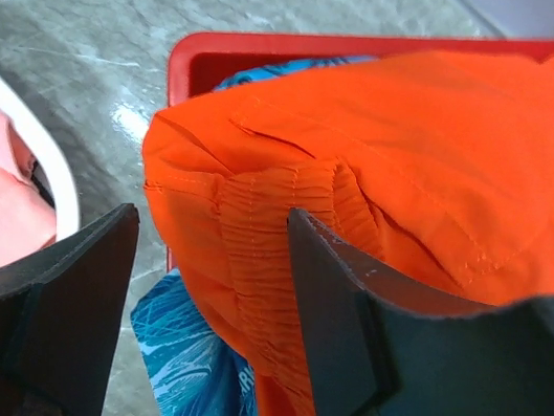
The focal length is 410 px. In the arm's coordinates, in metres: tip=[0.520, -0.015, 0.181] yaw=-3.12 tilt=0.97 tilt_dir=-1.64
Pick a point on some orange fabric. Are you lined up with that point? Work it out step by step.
Orange fabric: at (426, 156)
Spot straight below the gripper: (209, 214)
Gap right in the image ≈ 0.092 m
Gap up in the image ≈ 0.025 m
Image right, in the arm's axes = (cos(yaw), sin(yaw)) = (cos(-3.12), sin(-3.12)) = (-1.000, -0.022)
Image up, in the arm's axes = (-sin(yaw), cos(yaw)) = (0.022, -1.000)
Move = gap right * image right + gap up * image up = 0.092 * (-1.000, -0.022) + 0.025 * (0.022, -1.000) = (-0.091, -0.027) m
Target = tip + move = (0.520, -0.015) + (-0.091, -0.027) = (0.429, -0.042) m
Length of the move = sqrt((-0.091)^2 + (-0.027)^2) = 0.095 m
Lined up (within 0.02 m)? 0.095 >= 0.02, so no
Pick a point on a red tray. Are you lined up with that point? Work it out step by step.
Red tray: at (205, 57)
Spot straight below the gripper: (209, 214)
Gap right in the image ≈ 0.002 m
Gap up in the image ≈ 0.088 m
Image right, in the arm's axes = (cos(yaw), sin(yaw)) = (cos(-3.12), sin(-3.12)) = (-1.000, -0.022)
Image up, in the arm's axes = (-sin(yaw), cos(yaw)) = (0.022, -1.000)
Move = gap right * image right + gap up * image up = 0.002 * (-1.000, -0.022) + 0.088 * (0.022, -1.000) = (0.000, -0.088) m
Target = tip + move = (0.520, -0.015) + (0.000, -0.088) = (0.520, -0.103) m
Length of the move = sqrt(0.000^2 + (-0.088)^2) = 0.088 m
Lined up (within 0.02 m)? 0.088 >= 0.02, so no
